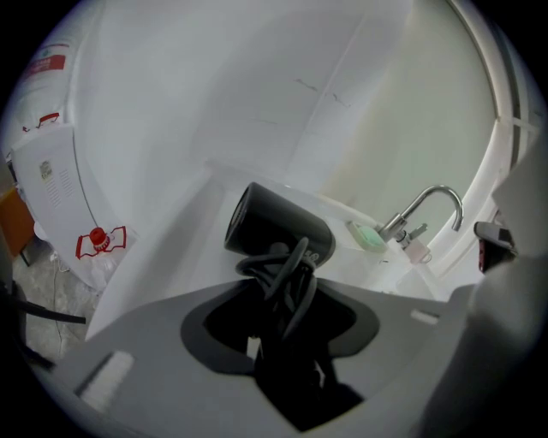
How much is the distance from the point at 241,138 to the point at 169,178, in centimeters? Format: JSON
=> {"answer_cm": 19.2}
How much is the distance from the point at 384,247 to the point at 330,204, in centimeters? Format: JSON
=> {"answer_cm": 19.4}
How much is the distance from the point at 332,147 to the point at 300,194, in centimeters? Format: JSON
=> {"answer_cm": 12.0}
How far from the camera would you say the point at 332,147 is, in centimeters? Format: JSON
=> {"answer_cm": 23.4}
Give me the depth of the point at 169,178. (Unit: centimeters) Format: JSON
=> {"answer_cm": 24.5}
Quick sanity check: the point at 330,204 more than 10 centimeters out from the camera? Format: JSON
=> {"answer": true}
